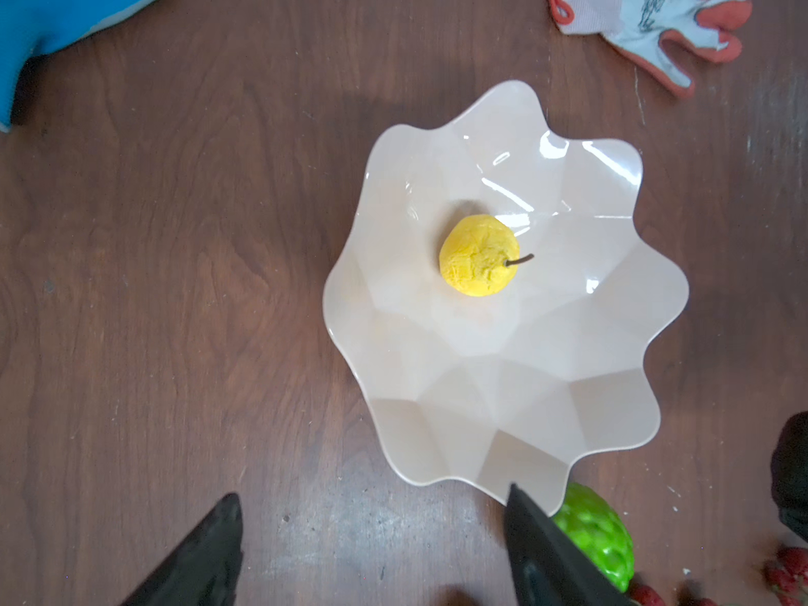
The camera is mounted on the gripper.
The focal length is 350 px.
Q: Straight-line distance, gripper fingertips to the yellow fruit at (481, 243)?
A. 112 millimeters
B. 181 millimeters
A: B
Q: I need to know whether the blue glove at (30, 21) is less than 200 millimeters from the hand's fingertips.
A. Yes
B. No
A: B
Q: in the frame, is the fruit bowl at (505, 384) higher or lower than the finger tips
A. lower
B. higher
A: B
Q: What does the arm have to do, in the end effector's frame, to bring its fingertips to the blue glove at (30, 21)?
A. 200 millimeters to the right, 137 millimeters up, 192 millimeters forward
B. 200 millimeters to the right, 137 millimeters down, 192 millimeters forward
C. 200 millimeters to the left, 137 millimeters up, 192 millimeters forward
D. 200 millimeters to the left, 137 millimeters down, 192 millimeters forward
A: C
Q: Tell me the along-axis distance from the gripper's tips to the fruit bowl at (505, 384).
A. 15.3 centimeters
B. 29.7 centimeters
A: A
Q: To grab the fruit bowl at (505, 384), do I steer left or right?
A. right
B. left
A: A
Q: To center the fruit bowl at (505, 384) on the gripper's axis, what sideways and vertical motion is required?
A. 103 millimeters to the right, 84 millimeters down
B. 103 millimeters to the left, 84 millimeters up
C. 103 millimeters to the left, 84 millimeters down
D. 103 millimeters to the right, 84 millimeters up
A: A
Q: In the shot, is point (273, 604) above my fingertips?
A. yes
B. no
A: B
